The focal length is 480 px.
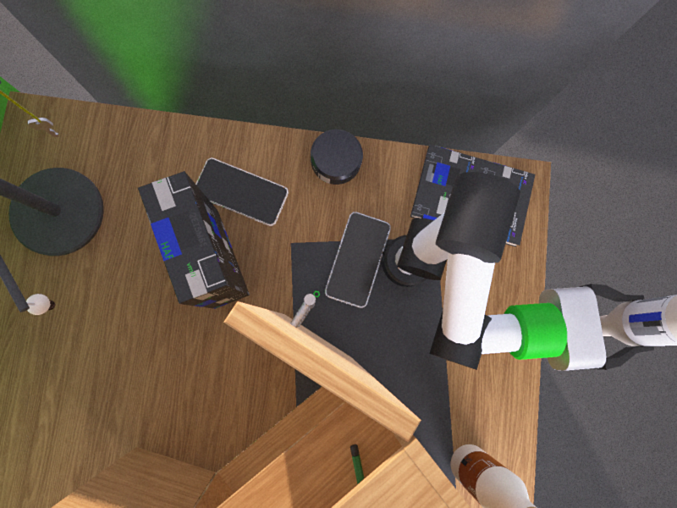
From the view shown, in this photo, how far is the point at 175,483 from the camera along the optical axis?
0.638m

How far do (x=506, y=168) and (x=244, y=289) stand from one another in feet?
1.554

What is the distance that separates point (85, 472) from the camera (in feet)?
2.344

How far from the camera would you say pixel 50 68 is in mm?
1532

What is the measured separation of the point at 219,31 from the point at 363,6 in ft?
0.826

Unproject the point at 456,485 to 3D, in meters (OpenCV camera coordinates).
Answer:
(0.183, 0.358, 0.741)

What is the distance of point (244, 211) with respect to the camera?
0.775 m

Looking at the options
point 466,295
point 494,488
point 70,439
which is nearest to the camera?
point 466,295

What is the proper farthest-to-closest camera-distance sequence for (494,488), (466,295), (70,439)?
(70,439), (494,488), (466,295)

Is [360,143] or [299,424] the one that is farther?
[360,143]

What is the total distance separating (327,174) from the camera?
763 millimetres

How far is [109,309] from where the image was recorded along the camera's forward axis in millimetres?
749

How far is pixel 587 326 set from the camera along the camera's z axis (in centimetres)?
59.8

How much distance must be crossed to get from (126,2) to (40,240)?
1.280 ft

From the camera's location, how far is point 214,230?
63.7 centimetres

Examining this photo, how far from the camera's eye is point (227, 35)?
31.10 inches

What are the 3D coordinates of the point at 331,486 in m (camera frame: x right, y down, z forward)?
(-0.007, 0.239, 0.492)

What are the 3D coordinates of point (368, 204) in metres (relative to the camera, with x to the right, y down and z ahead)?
(0.050, -0.082, 0.796)

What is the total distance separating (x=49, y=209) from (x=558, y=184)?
4.742 feet

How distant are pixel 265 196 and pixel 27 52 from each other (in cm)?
128.3

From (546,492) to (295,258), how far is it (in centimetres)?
118.5

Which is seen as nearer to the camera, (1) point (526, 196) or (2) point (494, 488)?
(2) point (494, 488)
